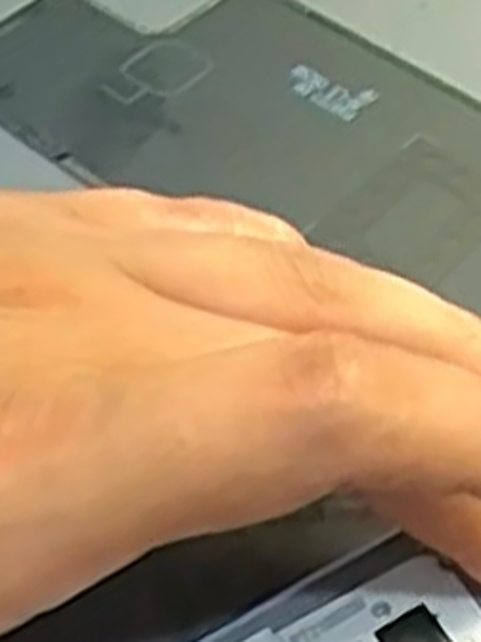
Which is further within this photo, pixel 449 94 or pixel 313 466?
pixel 449 94

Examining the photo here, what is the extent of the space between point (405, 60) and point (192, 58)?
0.047 meters

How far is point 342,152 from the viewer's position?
0.254 meters

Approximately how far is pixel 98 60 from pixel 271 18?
0.041 metres

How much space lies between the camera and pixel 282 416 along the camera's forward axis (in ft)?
0.461

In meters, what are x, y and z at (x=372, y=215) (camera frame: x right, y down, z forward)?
(0.026, -0.021, 0.245)

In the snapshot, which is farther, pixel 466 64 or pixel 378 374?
pixel 466 64

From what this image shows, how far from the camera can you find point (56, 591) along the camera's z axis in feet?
0.481

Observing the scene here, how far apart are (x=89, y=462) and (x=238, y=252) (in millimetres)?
47

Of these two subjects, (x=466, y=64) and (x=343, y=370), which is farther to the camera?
(x=466, y=64)

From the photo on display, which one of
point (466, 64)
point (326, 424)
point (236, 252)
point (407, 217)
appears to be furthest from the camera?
point (466, 64)

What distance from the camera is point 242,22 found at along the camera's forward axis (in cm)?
28.1

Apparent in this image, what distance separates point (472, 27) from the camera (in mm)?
278

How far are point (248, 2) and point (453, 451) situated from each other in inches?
6.60

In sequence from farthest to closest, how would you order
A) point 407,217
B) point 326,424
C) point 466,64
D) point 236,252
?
point 466,64
point 407,217
point 236,252
point 326,424

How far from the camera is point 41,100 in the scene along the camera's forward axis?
0.268 m

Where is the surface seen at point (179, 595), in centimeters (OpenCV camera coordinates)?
(-0.9, 4.2, 19.4)

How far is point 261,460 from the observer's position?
0.140 metres

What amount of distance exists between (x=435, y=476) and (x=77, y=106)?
146 mm

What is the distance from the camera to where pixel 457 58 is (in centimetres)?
27.0

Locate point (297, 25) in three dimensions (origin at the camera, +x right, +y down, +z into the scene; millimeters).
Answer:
(13, -67, 280)

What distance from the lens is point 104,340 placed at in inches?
6.12
